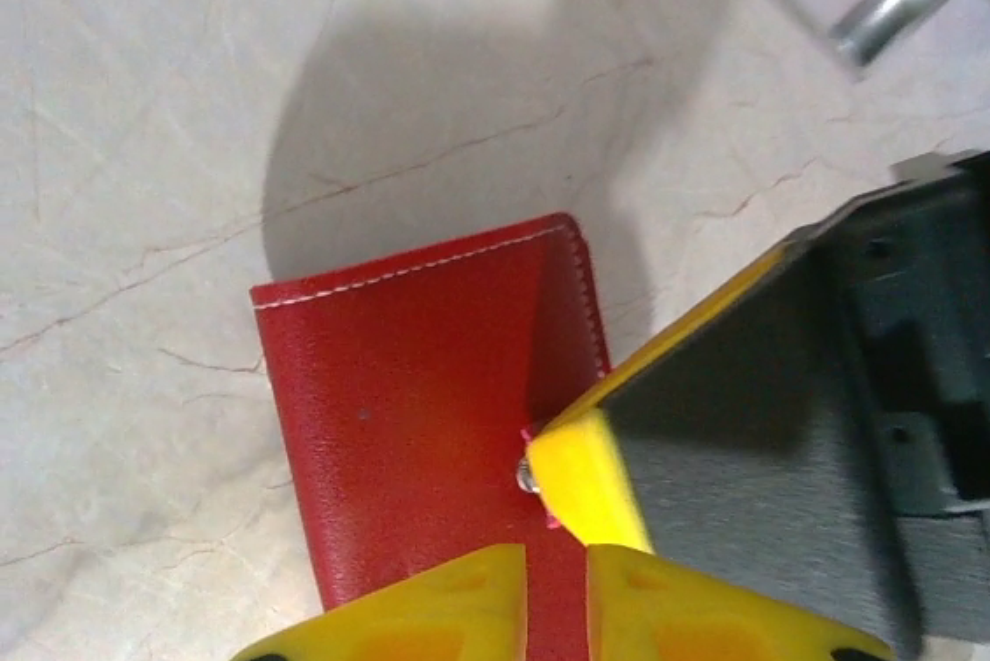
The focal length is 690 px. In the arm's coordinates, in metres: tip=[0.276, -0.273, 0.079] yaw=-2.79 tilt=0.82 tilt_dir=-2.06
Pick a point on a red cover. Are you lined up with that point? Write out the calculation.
Red cover: pixel (403, 425)
Going straight down, the gripper lands at: (398, 520)
Error right in the image ≈ 0.001 m
Error up in the image ≈ 0.018 m
Image right, in the arm's axes = (cos(yaw), sin(yaw)) = (cos(-2.79), sin(-2.79)) = (-0.939, -0.344)
Image up, in the arm's axes = (-sin(yaw), cos(yaw)) = (0.344, -0.939)
Move = error right × image right + error up × image up = 0.001 × (-0.939, -0.344) + 0.018 × (0.344, -0.939) = (0.005, -0.017) m
New position = tip + move = (0.276, -0.273) + (0.005, -0.017) = (0.281, -0.290) m
Length of the move = √(0.005² + (-0.017)²) = 0.018 m
Lined up (within 0.02 m)? 0.018 < 0.02, so yes
